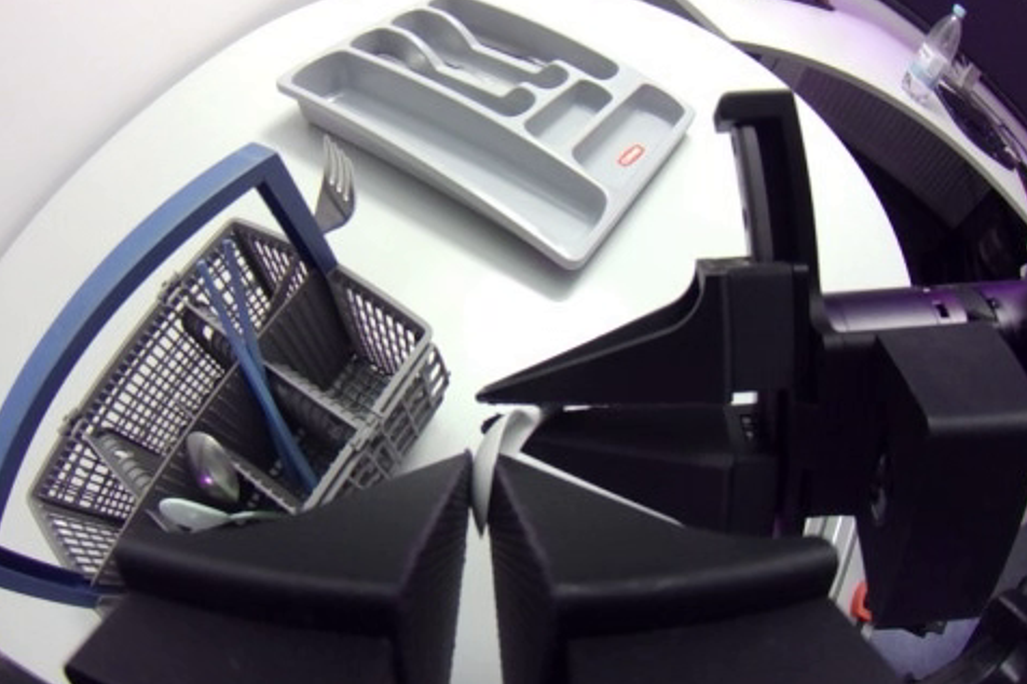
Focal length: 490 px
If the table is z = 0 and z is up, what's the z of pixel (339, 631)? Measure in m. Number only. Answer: 0.278
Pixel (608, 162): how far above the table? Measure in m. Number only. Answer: 0.000
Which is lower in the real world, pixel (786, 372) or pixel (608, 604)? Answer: pixel (786, 372)
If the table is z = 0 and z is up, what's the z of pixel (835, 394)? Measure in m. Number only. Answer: 0.241
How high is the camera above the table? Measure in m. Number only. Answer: 0.325
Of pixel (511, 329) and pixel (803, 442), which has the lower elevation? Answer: pixel (511, 329)
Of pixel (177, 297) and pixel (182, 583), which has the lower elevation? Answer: pixel (177, 297)
